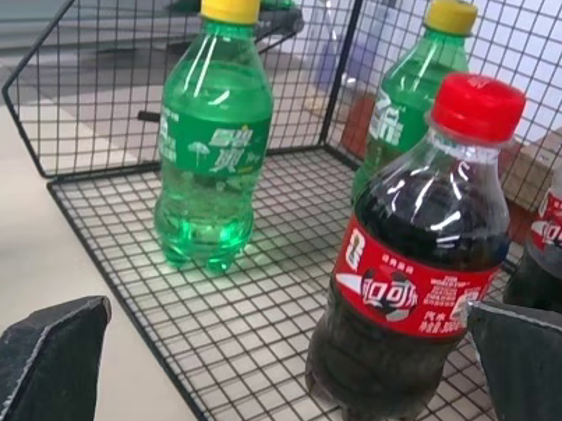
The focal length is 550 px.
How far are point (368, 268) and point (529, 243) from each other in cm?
13.2

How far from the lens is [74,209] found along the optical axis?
38.7 centimetres

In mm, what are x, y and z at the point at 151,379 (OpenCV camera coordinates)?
(-66, 86, 271)

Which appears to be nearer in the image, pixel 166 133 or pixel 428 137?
pixel 428 137

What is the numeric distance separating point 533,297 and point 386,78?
173 mm

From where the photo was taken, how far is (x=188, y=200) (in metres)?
0.334

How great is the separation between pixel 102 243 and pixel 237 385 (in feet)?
0.467

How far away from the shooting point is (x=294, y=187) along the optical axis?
0.481 meters

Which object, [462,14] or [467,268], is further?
[462,14]

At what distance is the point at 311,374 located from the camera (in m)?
0.289

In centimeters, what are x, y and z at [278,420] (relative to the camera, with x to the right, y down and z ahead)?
(-0.1, 10.4, 26.6)

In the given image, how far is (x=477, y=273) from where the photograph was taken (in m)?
0.229

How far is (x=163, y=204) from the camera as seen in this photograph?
0.347 m

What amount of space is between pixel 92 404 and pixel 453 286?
6.93 inches

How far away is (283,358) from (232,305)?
0.049 m

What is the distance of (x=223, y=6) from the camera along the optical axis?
11.54 inches

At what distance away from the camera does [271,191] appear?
47.0cm

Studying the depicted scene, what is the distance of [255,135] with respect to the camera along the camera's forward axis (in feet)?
1.058

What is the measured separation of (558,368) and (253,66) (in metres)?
0.261

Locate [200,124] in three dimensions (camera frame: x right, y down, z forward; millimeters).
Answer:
(-45, -47, 306)

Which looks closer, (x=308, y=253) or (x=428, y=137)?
(x=428, y=137)
